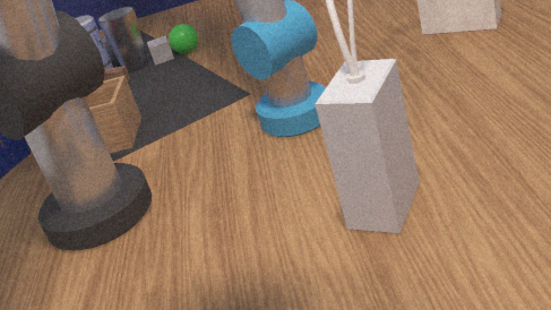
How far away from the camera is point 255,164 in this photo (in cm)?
79.3

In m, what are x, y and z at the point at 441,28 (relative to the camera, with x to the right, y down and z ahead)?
(0.256, -0.195, 0.975)

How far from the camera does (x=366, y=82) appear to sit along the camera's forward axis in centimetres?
57.4

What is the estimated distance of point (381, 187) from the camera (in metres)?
0.592

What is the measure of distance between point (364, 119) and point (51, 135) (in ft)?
1.137

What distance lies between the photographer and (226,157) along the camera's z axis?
0.825 m

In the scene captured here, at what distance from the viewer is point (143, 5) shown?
1.570 metres

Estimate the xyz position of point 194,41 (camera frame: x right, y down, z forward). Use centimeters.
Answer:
(-15.5, -21.6, 117.9)

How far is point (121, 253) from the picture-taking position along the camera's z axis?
70.3 centimetres

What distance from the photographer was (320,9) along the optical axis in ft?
4.008

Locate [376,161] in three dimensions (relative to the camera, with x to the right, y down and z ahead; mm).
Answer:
(91, 5, 577)

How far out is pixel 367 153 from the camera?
1.890 ft

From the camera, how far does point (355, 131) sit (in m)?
0.567
